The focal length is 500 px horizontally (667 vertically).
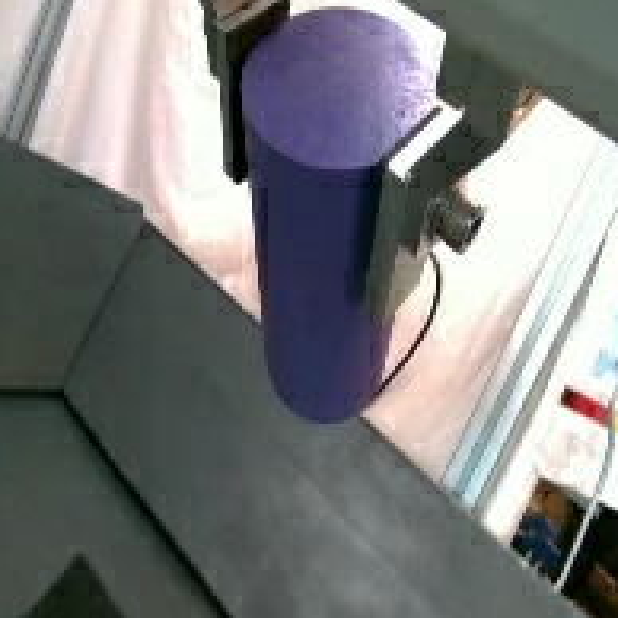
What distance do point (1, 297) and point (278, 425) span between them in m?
0.295

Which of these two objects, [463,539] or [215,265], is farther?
[215,265]

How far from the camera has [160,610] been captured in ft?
1.275

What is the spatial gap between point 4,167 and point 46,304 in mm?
115

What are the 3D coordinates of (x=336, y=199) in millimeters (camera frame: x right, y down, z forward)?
(6, -19, 115)

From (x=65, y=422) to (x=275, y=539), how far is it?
241mm

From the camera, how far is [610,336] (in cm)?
52.7

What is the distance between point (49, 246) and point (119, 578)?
29.5cm

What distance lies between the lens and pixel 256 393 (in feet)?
1.759

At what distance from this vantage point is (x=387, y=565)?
0.446 metres

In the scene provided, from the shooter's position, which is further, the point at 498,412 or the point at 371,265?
the point at 498,412

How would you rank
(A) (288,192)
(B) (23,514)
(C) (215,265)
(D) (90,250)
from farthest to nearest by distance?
(C) (215,265)
(D) (90,250)
(B) (23,514)
(A) (288,192)

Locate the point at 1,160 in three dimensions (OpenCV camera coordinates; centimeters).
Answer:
(-32.1, -11.6, 50.3)

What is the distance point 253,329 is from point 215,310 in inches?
2.06

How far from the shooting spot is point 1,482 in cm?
39.1

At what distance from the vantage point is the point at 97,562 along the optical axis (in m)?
0.388

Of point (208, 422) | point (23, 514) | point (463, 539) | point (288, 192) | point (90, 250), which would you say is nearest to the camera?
point (288, 192)

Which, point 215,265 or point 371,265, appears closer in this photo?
point 371,265

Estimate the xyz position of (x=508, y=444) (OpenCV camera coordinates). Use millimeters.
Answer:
(208, 107, 530)

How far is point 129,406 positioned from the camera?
521 mm

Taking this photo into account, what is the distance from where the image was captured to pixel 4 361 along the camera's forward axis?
1.560 ft

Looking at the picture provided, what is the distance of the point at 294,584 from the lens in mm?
431

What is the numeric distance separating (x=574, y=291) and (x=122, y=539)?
478mm
